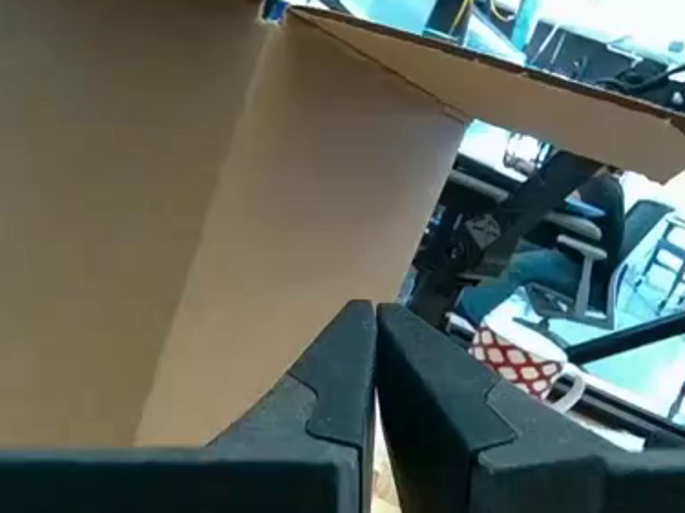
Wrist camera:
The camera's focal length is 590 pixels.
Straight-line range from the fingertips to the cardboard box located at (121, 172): 15.5 centimeters.
